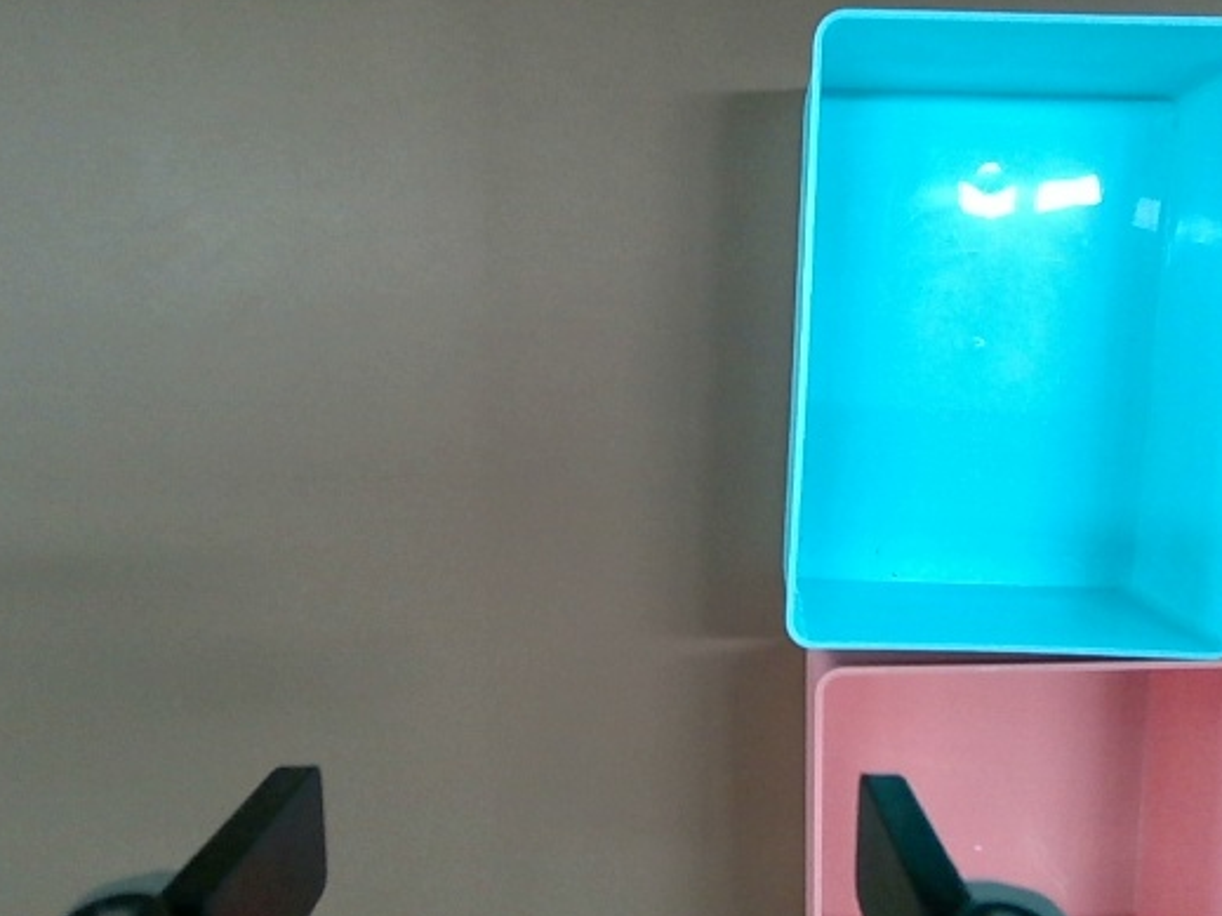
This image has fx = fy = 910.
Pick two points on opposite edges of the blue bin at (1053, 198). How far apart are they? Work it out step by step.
Actual size ≈ 32.0 cm
Opposite edges: (1033, 652), (1062, 17)
Size in the image = √((1062 − 1033)² + (652 − 17)²) = 636 px
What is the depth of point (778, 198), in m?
0.542
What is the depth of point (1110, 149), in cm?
53.6
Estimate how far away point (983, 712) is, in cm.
58.5
